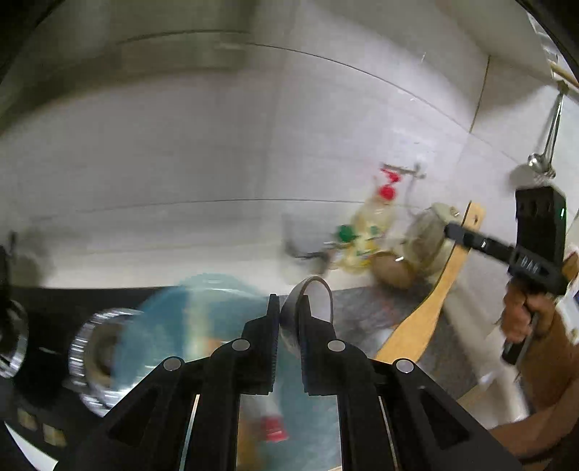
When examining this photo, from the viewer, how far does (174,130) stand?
31.3 cm

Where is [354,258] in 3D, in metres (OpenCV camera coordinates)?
(0.161, 0.031, 0.538)

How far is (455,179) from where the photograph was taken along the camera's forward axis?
0.555 m

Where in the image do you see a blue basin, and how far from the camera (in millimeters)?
(202, 311), 400 millimeters

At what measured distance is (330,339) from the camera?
88 millimetres

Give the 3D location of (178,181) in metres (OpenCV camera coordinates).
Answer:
(-0.211, -0.123, 0.381)

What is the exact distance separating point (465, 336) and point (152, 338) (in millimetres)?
766

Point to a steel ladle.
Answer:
(543, 163)

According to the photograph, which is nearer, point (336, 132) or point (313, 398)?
point (313, 398)

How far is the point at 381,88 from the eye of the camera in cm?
34.1

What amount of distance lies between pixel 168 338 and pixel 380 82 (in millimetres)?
637

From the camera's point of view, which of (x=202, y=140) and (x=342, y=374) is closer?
(x=342, y=374)

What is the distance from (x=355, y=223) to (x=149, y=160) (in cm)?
46.9

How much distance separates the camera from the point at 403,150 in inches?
17.84

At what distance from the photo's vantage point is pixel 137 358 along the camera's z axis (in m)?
0.279

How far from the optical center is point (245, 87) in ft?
0.978

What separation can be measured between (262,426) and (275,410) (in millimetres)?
40

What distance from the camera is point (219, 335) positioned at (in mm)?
373

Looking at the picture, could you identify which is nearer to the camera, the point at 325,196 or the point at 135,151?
the point at 135,151
